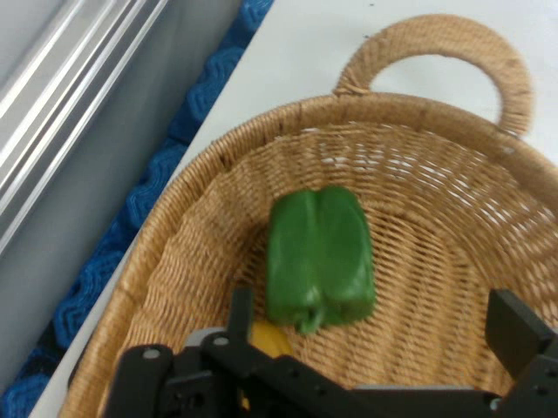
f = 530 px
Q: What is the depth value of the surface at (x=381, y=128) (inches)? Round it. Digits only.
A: 13
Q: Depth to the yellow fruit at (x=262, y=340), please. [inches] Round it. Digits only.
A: 11
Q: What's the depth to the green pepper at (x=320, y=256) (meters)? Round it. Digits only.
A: 0.29
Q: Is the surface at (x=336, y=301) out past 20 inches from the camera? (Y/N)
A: N
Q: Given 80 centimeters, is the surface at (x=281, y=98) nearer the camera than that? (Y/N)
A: Y
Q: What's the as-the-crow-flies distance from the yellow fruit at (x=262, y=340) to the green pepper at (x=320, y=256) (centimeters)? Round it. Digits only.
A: 6
